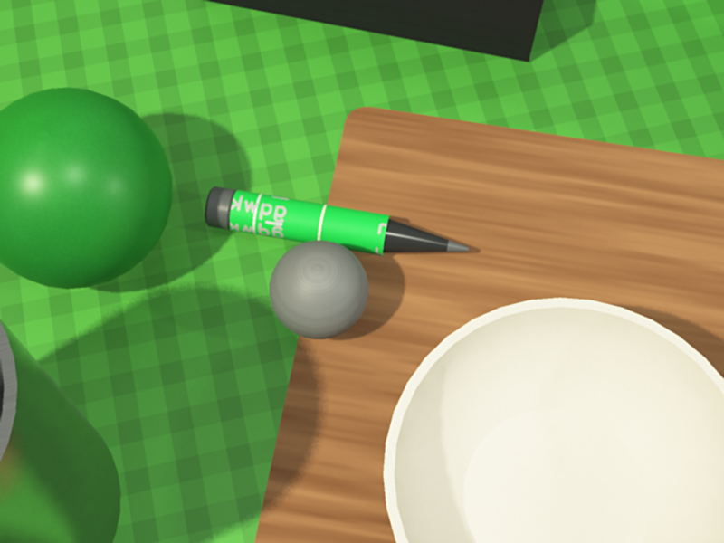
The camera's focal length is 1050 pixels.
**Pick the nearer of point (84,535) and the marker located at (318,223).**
Point (84,535).

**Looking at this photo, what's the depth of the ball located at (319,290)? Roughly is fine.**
About 34cm.

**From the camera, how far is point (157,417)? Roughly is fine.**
About 35cm.

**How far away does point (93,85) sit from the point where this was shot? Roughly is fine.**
About 41cm.

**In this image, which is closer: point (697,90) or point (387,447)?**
Point (387,447).

